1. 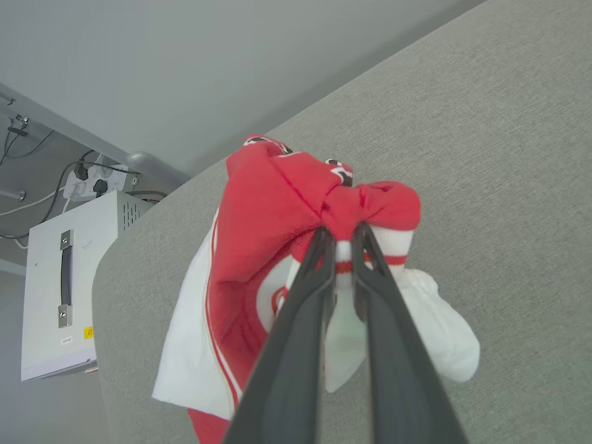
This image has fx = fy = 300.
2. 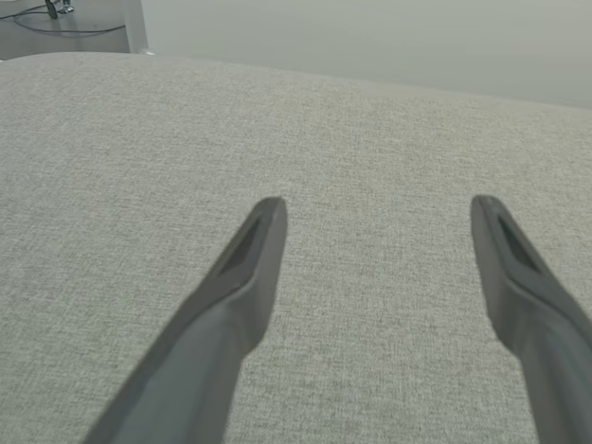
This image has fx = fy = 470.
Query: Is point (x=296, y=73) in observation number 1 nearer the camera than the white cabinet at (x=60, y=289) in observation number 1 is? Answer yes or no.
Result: Yes.
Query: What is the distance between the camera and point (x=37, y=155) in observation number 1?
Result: Relative to the camera, point (x=37, y=155) in observation number 1 sits at a depth of 111.9 cm.
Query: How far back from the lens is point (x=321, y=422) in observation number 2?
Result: The distance between the lens and point (x=321, y=422) in observation number 2 is 18.0 cm.
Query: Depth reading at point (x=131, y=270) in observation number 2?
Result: Seen from the camera, point (x=131, y=270) in observation number 2 lies at a depth of 23.0 cm.
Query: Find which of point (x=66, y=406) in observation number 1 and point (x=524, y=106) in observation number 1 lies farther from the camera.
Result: Out of point (x=66, y=406) in observation number 1 and point (x=524, y=106) in observation number 1, the one further from the camera is point (x=66, y=406) in observation number 1.
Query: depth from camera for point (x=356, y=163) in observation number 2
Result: Point (x=356, y=163) in observation number 2 sits 29.3 cm from the camera.
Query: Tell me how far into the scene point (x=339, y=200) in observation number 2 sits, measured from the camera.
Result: The camera's distance to point (x=339, y=200) in observation number 2 comes out to 26.6 cm.
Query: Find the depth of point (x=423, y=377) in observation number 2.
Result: The scene depth at point (x=423, y=377) in observation number 2 is 19.1 cm.
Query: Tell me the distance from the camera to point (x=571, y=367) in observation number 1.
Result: Measured from the camera, point (x=571, y=367) in observation number 1 is 18.8 cm away.
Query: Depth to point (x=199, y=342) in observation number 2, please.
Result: Measured from the camera, point (x=199, y=342) in observation number 2 is 7.3 cm away.
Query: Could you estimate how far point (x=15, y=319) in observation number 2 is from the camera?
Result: Relative to the camera, point (x=15, y=319) in observation number 2 sits at a depth of 21.3 cm.
